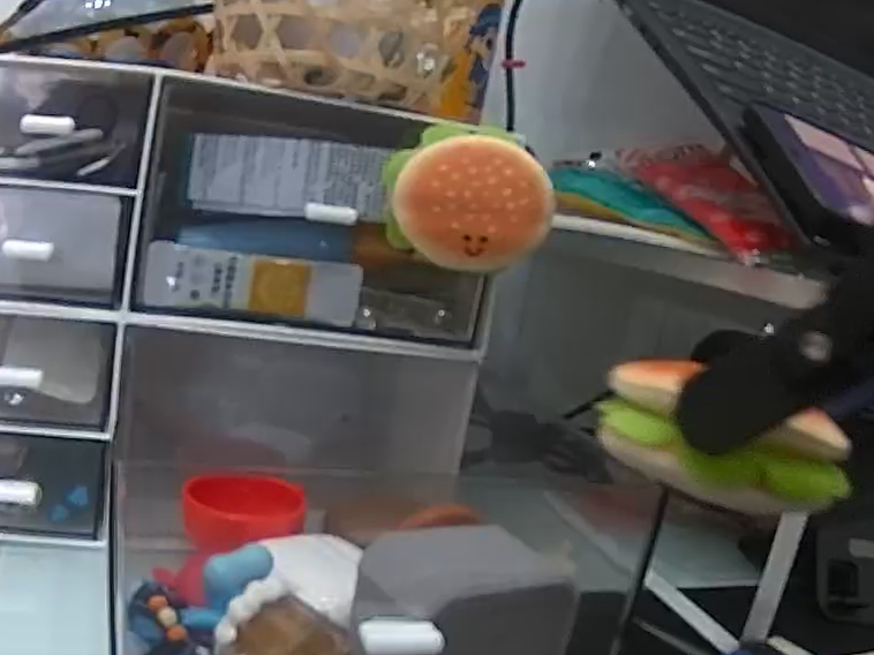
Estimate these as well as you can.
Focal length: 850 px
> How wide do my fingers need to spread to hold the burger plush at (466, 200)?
About 0.062 metres
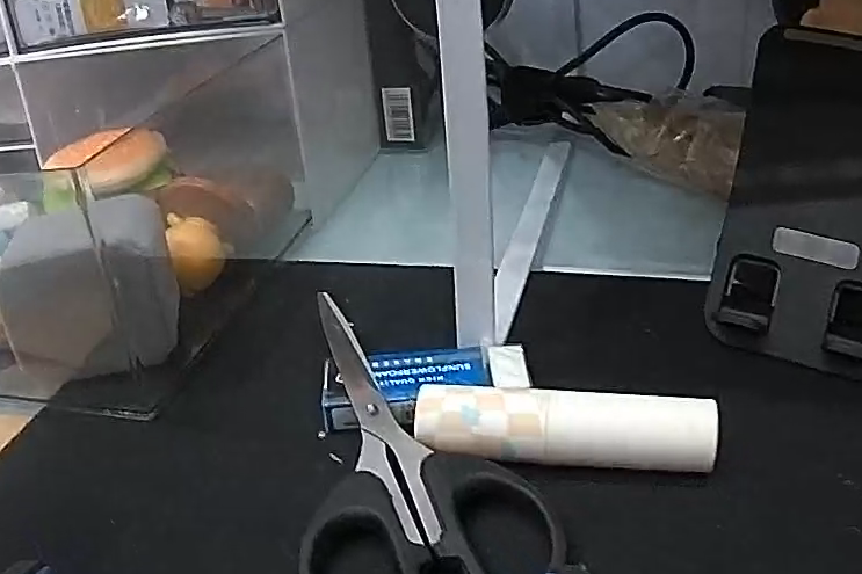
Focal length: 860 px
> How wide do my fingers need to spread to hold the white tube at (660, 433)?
About 0.019 metres
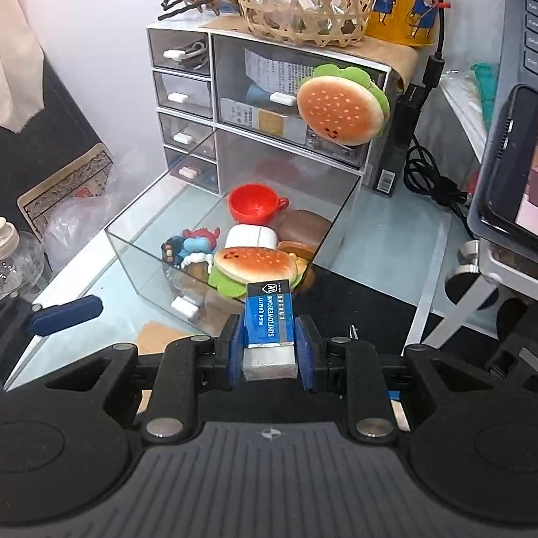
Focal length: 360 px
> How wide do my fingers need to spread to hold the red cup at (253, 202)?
About 0.056 metres
